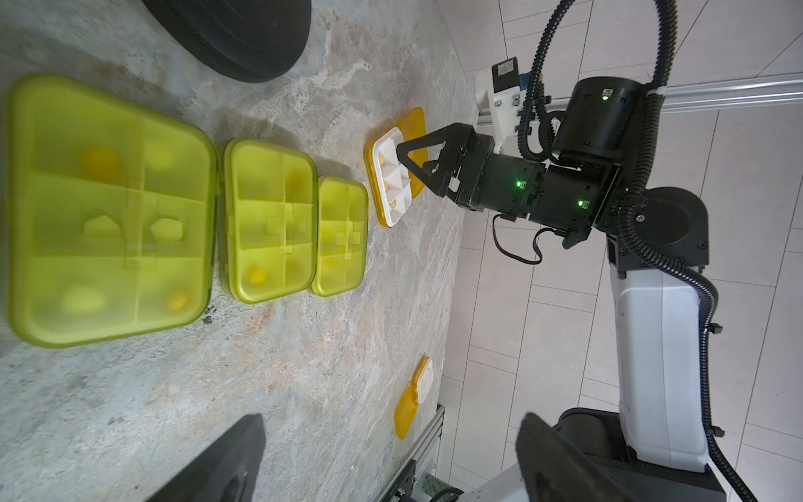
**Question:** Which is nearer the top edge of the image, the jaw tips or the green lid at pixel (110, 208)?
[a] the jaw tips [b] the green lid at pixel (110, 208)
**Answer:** b

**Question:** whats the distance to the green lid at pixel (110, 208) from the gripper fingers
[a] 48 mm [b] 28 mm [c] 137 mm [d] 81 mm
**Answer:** c

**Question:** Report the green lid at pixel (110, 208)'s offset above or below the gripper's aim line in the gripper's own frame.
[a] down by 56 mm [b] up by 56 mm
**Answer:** b

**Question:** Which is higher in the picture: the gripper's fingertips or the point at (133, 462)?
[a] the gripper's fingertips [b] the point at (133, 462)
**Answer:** a

